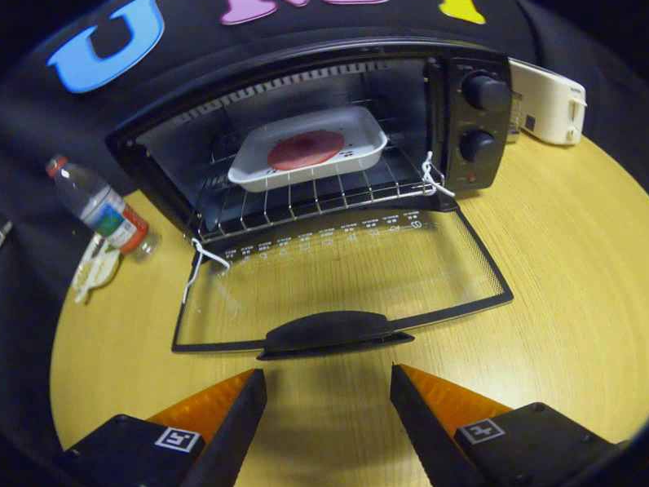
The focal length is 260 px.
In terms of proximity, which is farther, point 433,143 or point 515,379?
point 433,143

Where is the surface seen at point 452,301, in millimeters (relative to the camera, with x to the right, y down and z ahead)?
(111, 56, 202)

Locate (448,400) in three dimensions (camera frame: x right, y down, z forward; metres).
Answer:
(0.056, 0.080, 0.087)

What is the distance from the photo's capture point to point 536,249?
20.9 centimetres

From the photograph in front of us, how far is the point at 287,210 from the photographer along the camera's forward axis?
25.8 cm

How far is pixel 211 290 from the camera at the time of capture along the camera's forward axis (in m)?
0.288

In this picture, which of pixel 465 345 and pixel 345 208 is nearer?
pixel 465 345

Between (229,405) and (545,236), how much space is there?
33.1 cm

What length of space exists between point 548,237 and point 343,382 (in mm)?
274

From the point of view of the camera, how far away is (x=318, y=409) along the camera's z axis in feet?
0.545

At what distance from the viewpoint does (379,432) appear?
5.49 inches

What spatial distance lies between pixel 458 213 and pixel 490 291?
0.379 feet

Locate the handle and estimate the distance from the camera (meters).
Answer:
(332,332), 0.202 meters

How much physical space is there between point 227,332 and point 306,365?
0.096m

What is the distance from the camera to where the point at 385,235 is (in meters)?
0.277

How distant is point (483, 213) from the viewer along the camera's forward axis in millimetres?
264

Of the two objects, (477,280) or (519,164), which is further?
(519,164)

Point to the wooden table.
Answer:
(573,288)

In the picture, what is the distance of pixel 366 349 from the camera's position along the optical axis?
19.5 cm

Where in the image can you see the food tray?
[308, 153]
